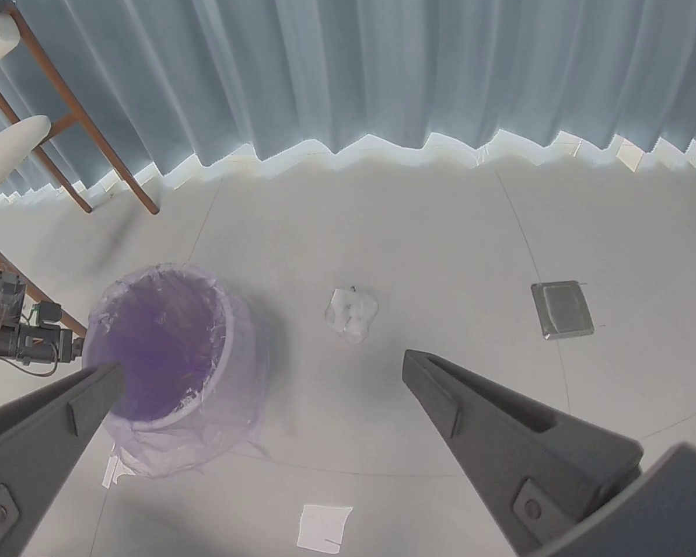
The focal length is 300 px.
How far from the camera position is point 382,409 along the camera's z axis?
0.508 metres

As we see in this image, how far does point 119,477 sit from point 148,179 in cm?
91.5

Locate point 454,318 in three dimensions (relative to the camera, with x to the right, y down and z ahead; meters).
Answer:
(0.202, 0.078, 0.585)

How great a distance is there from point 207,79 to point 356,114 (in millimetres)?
423

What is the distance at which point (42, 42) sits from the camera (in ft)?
1.220

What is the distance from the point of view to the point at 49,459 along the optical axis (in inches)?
1.62

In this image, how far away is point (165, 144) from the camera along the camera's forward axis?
2.493 feet

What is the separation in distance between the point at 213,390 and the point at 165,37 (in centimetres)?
75.8

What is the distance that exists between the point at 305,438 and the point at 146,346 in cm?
29.7

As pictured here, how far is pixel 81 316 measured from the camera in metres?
0.593

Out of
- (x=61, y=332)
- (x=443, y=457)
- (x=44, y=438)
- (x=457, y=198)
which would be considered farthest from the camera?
(x=457, y=198)

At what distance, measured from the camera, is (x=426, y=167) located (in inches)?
31.49

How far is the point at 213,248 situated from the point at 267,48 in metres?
0.518

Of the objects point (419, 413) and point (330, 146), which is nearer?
point (419, 413)

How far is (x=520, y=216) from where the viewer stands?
694mm

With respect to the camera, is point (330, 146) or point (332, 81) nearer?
point (332, 81)

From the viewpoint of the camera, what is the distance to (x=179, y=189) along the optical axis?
2.700ft

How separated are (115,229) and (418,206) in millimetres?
896

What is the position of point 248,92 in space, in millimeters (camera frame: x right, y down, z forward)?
(-231, -459, 624)

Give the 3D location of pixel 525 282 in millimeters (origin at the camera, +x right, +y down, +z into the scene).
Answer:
(369, 19, 610)

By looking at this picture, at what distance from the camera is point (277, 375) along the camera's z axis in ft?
1.779

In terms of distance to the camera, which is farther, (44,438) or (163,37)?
(163,37)

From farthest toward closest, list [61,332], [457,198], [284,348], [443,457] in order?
[457,198] → [284,348] → [443,457] → [61,332]
